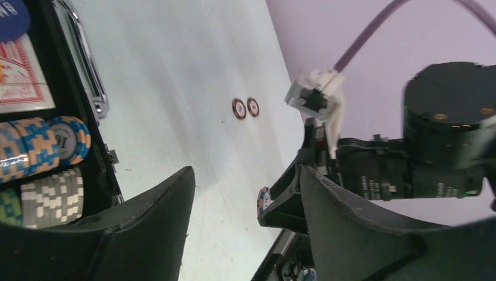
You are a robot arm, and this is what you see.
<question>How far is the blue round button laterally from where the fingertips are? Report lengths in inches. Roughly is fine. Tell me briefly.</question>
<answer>About 7 inches left.</answer>
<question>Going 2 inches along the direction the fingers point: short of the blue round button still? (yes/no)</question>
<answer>Yes</answer>
